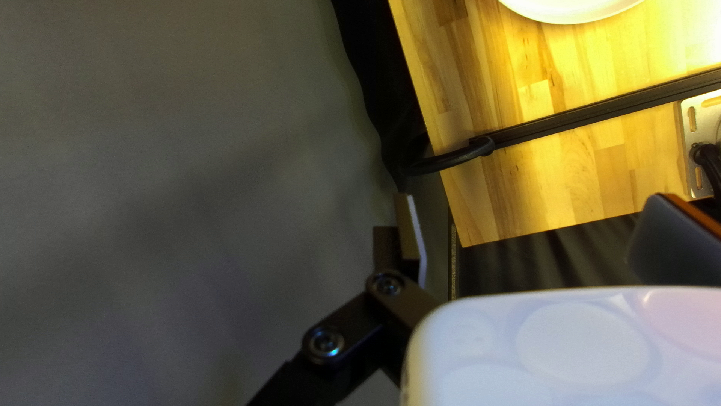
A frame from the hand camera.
the surface at x=404, y=321 vs the surface at x=134, y=209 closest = The surface at x=404, y=321.
the surface at x=61, y=121 vs the surface at x=312, y=58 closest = The surface at x=61, y=121.
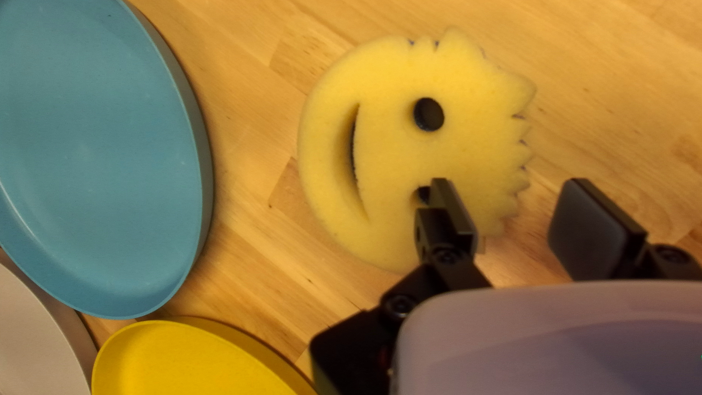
the surface at x=99, y=248 vs the surface at x=505, y=316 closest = The surface at x=505, y=316.
the surface at x=395, y=131 vs the surface at x=155, y=160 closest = The surface at x=395, y=131.
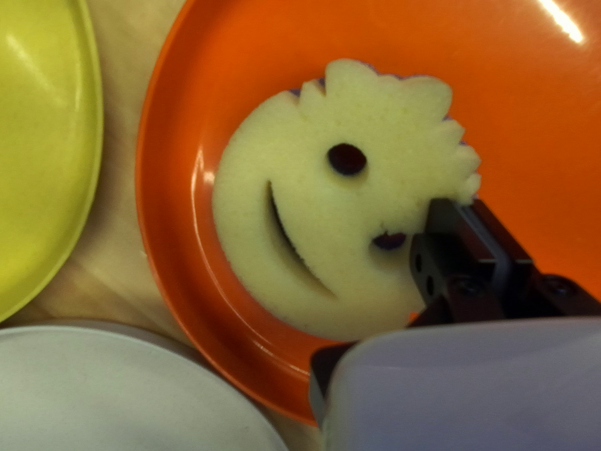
the surface at x=569, y=355 vs the surface at x=104, y=391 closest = The surface at x=569, y=355.
the surface at x=146, y=120 vs the surface at x=407, y=143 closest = The surface at x=407, y=143.
